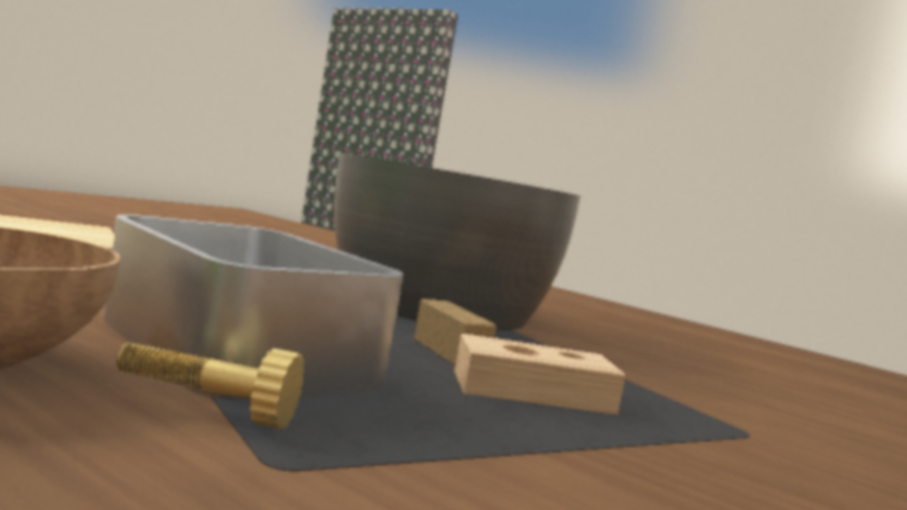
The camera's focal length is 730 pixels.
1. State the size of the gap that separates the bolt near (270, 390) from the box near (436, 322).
Approx. 115 mm.
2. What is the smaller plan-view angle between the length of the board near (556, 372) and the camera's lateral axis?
Approx. 6°.
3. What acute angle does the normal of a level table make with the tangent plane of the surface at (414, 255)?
Approx. 13°.
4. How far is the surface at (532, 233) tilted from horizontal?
Approx. 85°.
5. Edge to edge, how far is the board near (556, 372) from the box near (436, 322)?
Approx. 5 mm.
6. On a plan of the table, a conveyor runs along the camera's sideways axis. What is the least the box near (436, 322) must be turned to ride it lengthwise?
Approx. 62°.
